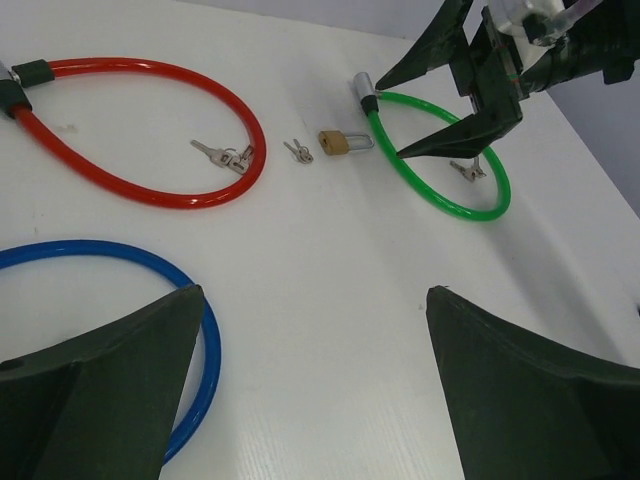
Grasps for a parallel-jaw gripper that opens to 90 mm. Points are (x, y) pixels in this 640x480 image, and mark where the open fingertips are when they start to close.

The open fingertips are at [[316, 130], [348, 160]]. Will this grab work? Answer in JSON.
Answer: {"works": true}

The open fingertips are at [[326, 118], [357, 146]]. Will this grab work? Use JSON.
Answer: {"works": false, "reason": "misses"}

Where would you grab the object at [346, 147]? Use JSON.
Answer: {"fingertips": [[311, 130], [355, 158]]}

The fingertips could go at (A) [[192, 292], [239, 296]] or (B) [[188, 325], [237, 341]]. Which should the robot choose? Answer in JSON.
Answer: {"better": "B", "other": "misses"}

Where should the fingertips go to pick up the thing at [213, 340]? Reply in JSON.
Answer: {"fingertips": [[184, 371], [233, 379]]}

